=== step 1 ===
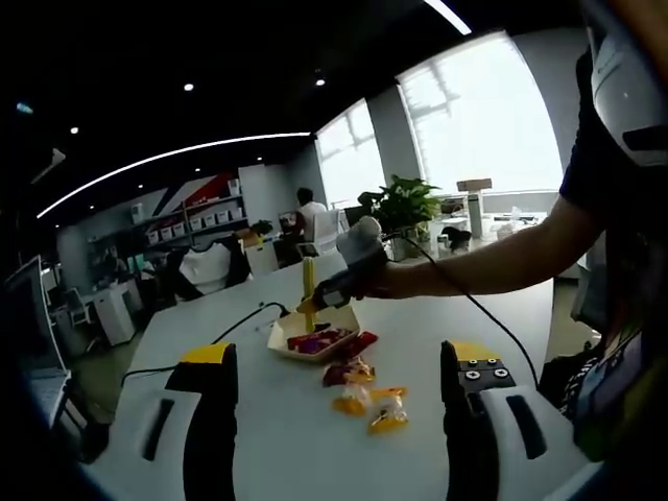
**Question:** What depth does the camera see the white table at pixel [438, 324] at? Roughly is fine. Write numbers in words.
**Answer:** forty centimetres

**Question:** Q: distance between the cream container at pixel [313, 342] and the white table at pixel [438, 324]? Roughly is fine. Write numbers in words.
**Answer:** twenty-six centimetres

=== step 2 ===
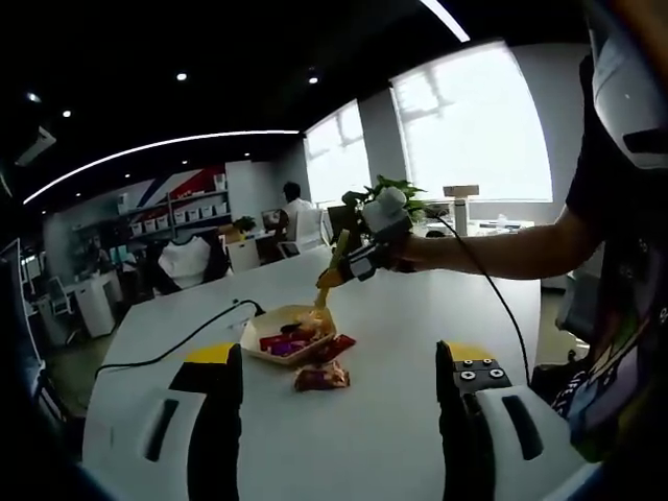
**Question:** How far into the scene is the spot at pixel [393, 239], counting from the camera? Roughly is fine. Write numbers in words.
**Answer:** thirty-four centimetres

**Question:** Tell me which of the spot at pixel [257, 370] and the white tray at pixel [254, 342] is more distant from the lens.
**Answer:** the white tray at pixel [254, 342]

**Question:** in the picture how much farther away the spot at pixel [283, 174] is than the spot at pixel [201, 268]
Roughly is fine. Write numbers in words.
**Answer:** three hundred ninety centimetres

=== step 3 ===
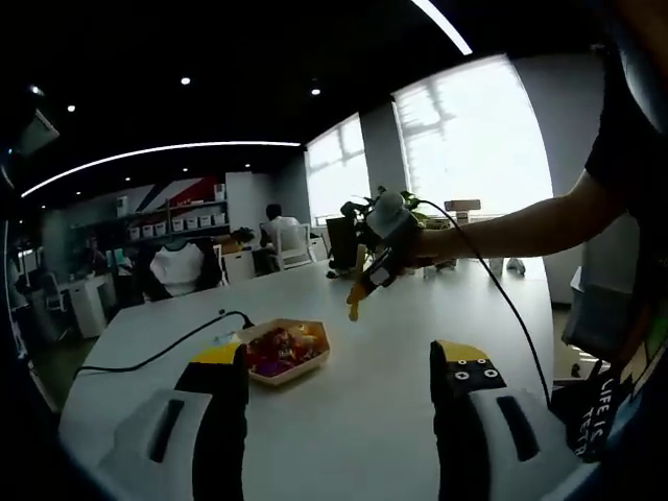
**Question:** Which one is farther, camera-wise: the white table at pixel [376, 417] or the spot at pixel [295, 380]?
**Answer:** the spot at pixel [295, 380]

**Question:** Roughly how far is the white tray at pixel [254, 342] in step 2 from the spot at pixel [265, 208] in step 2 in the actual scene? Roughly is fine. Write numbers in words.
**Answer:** four hundred ninety-nine centimetres

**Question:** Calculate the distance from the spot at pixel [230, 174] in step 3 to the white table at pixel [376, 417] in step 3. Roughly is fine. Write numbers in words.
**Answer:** five hundred thirty-one centimetres

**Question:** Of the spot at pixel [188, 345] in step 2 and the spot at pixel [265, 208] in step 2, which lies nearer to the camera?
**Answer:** the spot at pixel [188, 345] in step 2

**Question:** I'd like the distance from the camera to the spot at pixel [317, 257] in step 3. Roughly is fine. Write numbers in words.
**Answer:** three hundred six centimetres

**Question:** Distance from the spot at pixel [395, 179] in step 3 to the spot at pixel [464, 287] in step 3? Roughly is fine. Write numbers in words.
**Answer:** two hundred twenty-nine centimetres

